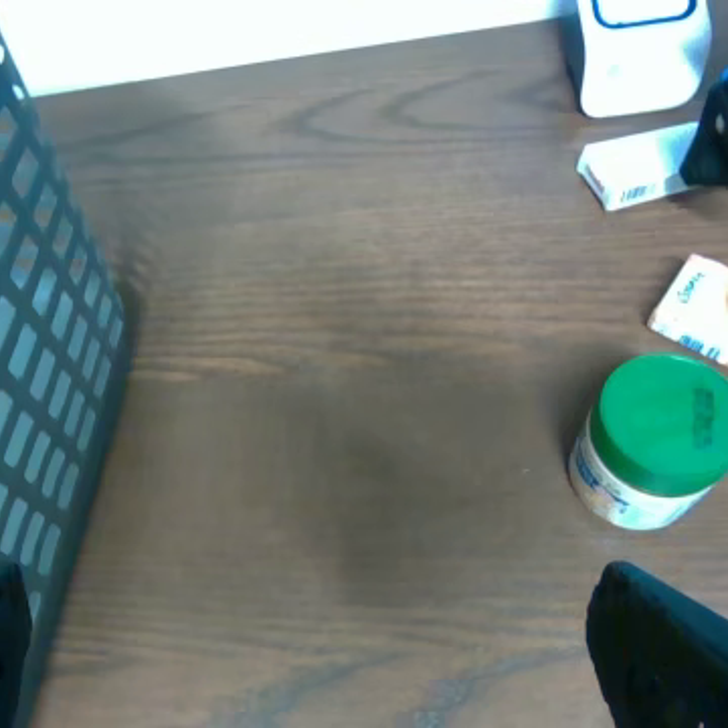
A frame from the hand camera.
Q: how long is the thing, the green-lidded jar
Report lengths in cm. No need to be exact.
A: ~10 cm
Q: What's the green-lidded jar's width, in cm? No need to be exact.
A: ~6 cm
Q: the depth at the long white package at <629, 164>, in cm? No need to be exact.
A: ~47 cm
